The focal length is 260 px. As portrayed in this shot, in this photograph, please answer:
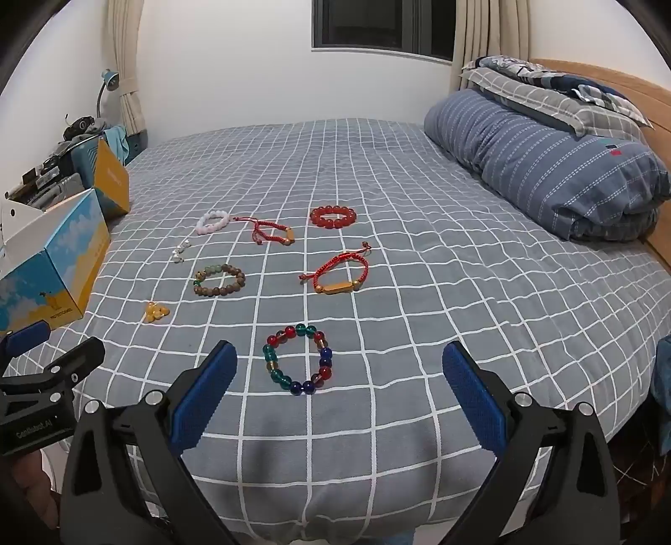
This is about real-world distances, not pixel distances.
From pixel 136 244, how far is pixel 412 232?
459 millimetres

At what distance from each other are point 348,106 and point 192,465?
51.99 inches

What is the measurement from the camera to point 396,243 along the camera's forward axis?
34.1 centimetres

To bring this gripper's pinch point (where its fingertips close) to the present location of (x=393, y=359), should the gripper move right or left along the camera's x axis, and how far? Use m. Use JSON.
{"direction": "right", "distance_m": 0.042}

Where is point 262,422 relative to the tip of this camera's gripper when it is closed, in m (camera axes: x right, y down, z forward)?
(-0.059, 0.071, 0.028)

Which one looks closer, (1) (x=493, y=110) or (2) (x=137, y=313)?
(2) (x=137, y=313)

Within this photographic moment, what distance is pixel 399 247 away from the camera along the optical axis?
33.6cm

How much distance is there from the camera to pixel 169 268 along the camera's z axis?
0.959 ft

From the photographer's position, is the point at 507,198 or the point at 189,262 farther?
the point at 507,198

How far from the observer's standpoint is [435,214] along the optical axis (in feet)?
1.372

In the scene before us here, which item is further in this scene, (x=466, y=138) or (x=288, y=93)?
(x=288, y=93)

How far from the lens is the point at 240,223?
39.0cm

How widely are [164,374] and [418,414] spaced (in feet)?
0.695

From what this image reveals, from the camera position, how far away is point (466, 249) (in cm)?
33.5

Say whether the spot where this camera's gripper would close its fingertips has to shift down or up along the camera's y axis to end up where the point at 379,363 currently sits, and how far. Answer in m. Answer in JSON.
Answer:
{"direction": "down", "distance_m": 0.039}

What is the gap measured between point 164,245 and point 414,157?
78.9cm

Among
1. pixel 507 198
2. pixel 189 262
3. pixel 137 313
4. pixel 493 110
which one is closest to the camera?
pixel 137 313

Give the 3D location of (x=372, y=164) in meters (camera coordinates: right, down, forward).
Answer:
(0.087, -0.316, 0.706)

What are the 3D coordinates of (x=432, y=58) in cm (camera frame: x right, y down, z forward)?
(43.6, -104.0, 87.5)

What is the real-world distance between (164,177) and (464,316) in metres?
0.939

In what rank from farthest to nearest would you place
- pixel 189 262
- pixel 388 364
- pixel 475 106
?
pixel 475 106
pixel 189 262
pixel 388 364

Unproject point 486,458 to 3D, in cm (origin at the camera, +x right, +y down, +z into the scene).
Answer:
(10.3, 13.3, 12.7)

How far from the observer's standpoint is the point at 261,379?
18.6cm

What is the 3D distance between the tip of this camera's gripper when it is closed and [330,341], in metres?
0.095

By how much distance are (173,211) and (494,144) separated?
765 millimetres

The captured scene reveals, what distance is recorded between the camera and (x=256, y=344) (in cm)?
21.2

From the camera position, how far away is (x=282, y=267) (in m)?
0.297
